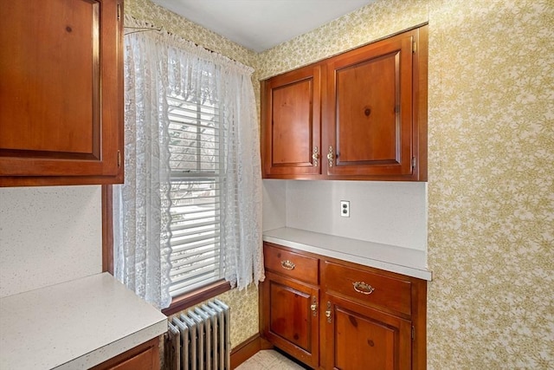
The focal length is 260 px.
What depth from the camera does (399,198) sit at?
1.83 m

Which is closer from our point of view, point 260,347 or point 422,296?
point 422,296

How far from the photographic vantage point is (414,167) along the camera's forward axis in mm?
1412

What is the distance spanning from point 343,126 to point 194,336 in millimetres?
1573

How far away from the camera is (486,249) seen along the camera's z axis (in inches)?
46.4

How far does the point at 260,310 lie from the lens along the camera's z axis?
2.21 m

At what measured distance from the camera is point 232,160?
6.21ft

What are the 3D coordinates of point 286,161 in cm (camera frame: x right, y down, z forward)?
(8, -18, 204)

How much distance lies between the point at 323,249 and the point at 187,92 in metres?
1.34

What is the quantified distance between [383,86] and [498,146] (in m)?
0.65

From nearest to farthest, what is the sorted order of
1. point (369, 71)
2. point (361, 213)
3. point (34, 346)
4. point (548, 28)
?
point (34, 346) → point (548, 28) → point (369, 71) → point (361, 213)

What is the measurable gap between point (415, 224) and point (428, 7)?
126 centimetres

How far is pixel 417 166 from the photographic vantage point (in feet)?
4.59

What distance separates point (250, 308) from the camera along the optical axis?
2146 millimetres

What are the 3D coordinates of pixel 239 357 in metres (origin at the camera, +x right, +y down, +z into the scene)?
(-0.29, 1.33, 2.02)

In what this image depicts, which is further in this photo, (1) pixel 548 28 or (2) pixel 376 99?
(2) pixel 376 99

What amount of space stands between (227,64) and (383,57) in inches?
40.6

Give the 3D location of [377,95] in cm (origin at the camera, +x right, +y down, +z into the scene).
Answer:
(59, -53, 154)

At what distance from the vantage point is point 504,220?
44.6 inches

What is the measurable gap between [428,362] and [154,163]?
179cm

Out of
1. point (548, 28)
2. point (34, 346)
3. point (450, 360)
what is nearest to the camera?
point (34, 346)

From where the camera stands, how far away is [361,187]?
2006 millimetres
